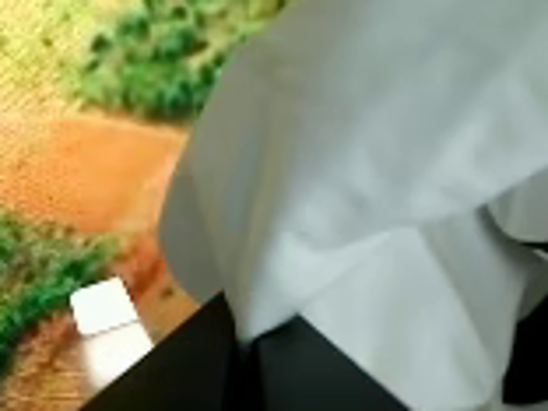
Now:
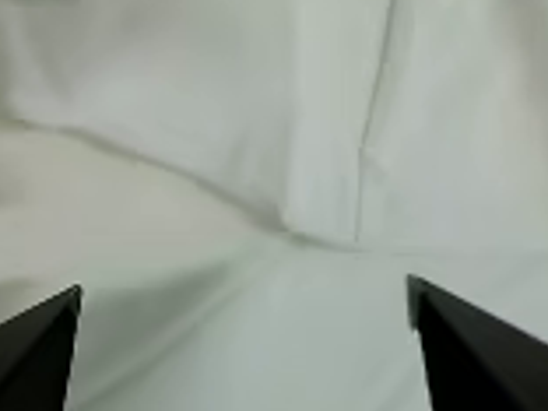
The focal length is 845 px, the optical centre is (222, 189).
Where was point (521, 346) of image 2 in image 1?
on the gripper
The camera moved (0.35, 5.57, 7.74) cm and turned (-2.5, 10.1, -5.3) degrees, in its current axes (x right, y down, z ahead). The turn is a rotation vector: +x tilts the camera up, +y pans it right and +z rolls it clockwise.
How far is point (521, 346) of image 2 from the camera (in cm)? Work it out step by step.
In image 1: it moves with the camera, so can't triangulate
Estimated depth ≈ 9.0 cm
